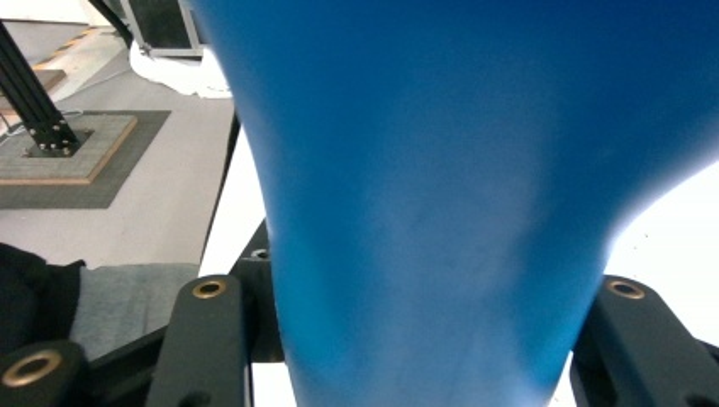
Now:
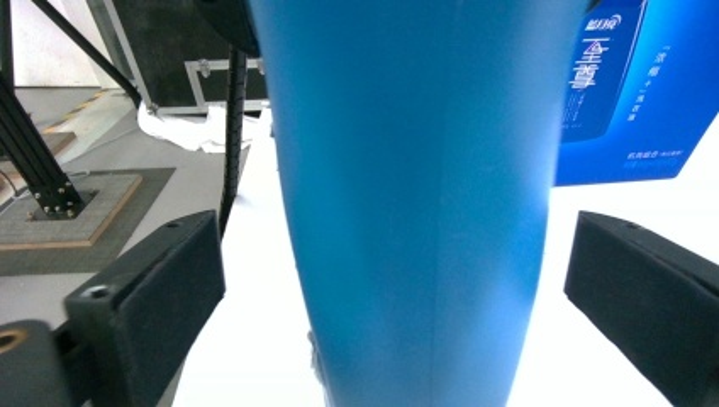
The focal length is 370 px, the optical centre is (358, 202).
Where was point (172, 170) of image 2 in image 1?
[167, 113]
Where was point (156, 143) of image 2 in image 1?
[150, 85]
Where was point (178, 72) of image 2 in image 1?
[172, 10]
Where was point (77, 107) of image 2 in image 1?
[64, 44]
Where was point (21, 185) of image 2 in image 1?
[15, 122]
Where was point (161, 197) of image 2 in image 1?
[157, 140]
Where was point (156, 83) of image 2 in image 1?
[149, 22]
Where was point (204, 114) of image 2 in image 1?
[198, 57]
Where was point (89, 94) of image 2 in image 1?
[76, 30]
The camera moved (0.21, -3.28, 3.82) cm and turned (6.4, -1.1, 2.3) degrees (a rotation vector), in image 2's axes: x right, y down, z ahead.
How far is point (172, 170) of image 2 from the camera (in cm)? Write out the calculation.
Same point in image 1: (167, 113)
Lens distortion: small
With the camera's turn undone = (167, 113) rotated by (-6.4, 1.1, -2.3) degrees = (177, 164)
Parallax in y = 164 - 170 = -6 px, too small to triangulate
Depth ≈ 159.2 cm
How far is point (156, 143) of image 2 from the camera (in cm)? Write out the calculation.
Same point in image 1: (150, 85)
Lens distortion: small
With the camera's turn undone = (150, 85) rotated by (-6.4, 1.1, -2.3) degrees = (161, 138)
Parallax in x = 161 - 156 = 5 px, too small to triangulate
Depth ≈ 179.0 cm
